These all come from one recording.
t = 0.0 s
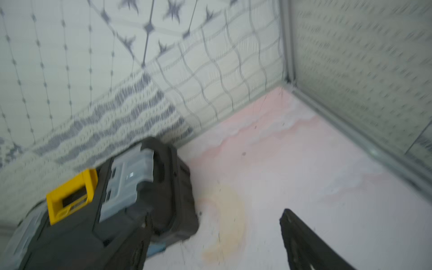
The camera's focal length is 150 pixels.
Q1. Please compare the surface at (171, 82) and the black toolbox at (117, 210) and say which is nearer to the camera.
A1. the black toolbox at (117, 210)

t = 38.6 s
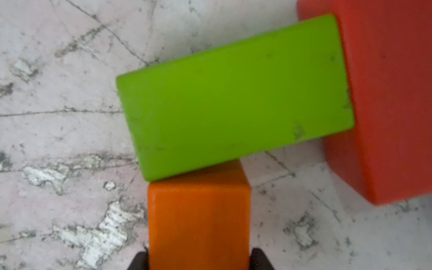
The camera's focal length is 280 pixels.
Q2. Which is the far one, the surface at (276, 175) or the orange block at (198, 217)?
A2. the surface at (276, 175)

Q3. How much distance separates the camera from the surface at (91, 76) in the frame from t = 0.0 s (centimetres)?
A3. 37.4 centimetres

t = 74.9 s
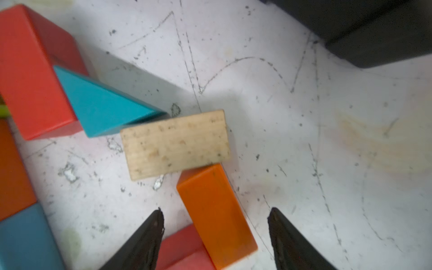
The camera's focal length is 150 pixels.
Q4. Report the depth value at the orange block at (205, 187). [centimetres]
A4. 9.1 centimetres

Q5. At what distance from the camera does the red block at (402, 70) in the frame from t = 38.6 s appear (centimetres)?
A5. 7.6 centimetres

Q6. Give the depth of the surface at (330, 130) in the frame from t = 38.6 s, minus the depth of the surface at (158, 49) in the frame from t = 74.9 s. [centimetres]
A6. -3.0 centimetres

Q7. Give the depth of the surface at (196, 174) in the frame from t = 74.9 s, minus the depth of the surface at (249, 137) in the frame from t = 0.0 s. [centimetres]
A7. -36.5 centimetres

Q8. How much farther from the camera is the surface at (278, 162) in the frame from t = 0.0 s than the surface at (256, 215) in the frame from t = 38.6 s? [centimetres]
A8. 25.8 centimetres

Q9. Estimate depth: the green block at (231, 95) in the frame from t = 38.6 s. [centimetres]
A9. 7.6 centimetres

